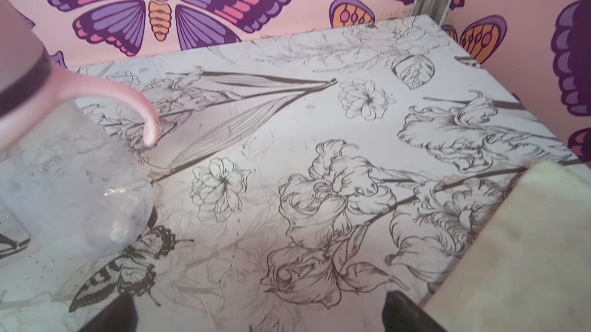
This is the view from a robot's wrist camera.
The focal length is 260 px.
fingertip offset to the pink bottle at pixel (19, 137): Left by 109 mm, then up by 46 mm, then forward by 45 mm
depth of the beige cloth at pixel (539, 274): 154 mm
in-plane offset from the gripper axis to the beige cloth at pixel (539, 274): Right by 168 mm, then down by 37 mm
